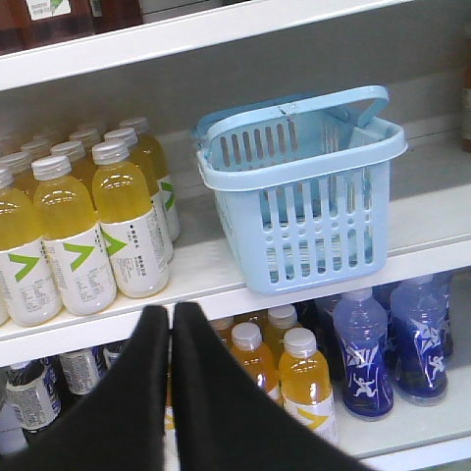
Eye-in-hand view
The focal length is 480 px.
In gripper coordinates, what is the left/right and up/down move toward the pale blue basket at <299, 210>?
Right: 13.5 centimeters / down: 10.0 centimeters.
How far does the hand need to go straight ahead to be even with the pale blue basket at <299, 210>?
Approx. 34.7 centimeters.
